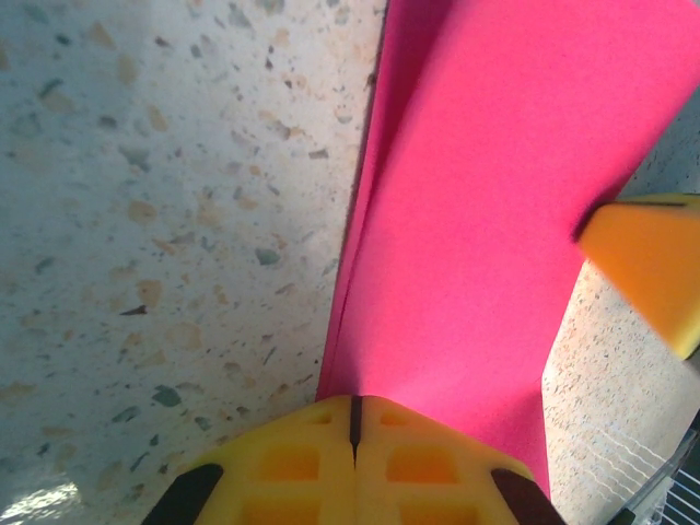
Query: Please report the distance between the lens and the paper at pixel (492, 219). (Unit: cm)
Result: 9.7 cm.
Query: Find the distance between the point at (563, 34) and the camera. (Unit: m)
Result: 0.084 m.
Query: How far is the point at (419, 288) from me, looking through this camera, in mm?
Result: 89 mm.
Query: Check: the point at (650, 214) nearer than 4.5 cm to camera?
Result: No.
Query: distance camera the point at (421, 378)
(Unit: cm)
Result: 10.3 cm.
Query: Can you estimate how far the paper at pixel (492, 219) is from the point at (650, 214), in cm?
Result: 4.6 cm.
